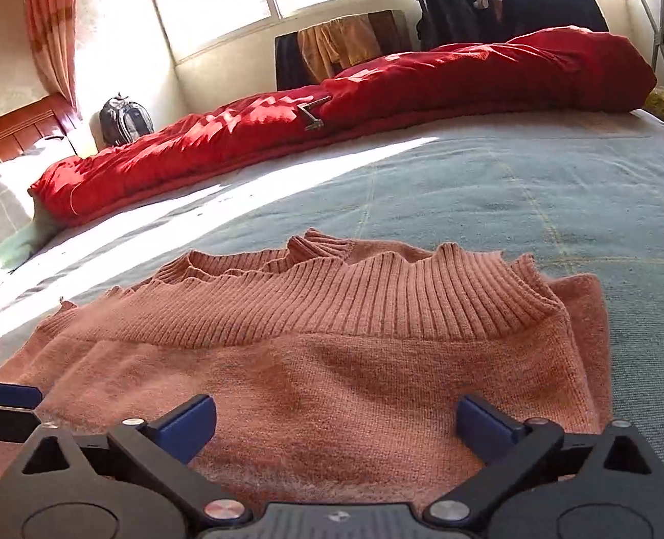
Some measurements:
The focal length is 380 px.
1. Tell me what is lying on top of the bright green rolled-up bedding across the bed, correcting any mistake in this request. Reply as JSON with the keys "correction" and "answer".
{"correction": "The rolled-up bedding is red, not bright green.", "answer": "A small dark metallic-looking object"}
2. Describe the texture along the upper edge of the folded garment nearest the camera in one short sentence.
It has a ribbed knit texture with raised parallel lines.
3. How far is the grey-blue bedspread near 608,206 to the red quilt near 403,89?
~0.510 metres.
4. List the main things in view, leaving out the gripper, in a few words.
Sweater, bed, rolled bedding, backpack, curtain, window, hanging clothes
